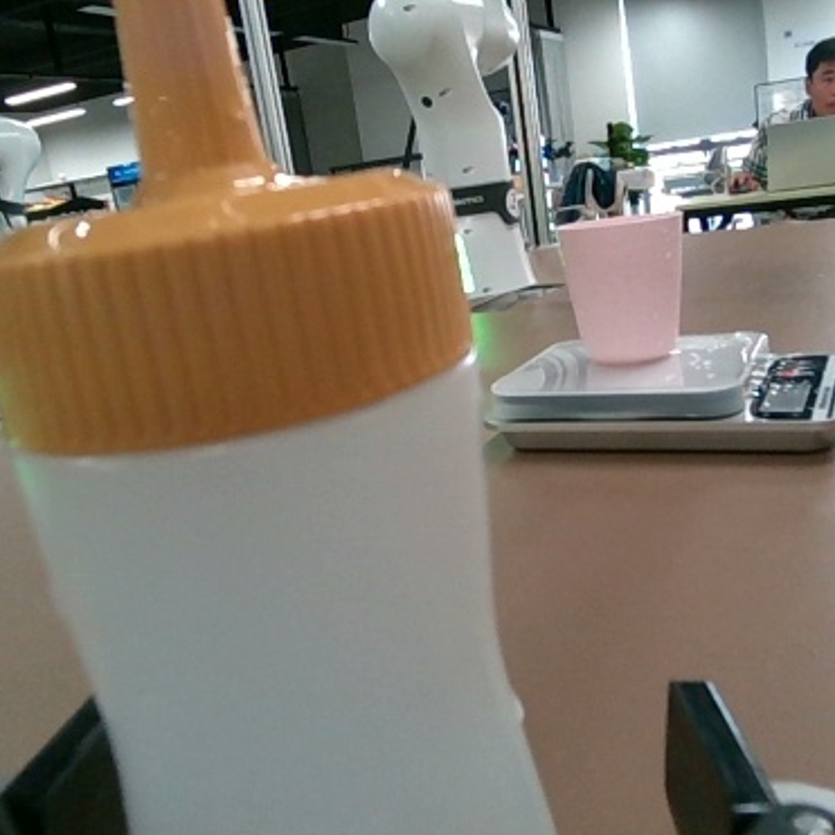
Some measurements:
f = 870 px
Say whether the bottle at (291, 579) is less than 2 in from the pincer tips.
no
